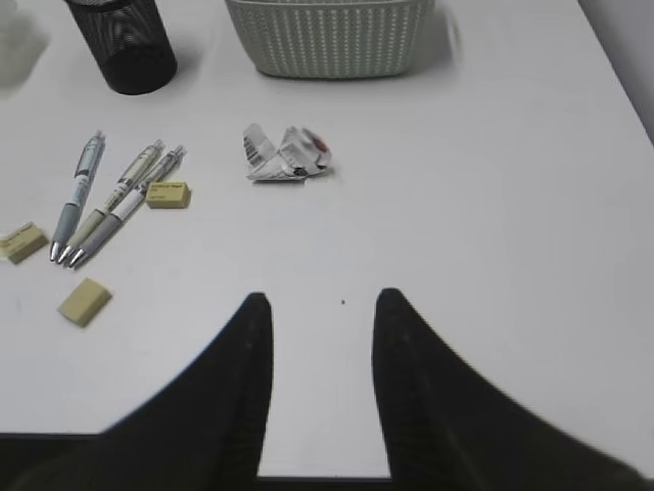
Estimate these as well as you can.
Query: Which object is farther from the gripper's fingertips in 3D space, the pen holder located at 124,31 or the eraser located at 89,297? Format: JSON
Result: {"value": "pen holder"}
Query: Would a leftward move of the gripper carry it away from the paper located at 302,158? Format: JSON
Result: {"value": false}
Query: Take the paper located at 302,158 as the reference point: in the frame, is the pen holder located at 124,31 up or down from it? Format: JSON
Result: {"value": "up"}
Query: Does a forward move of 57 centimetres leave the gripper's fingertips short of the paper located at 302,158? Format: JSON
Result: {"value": false}
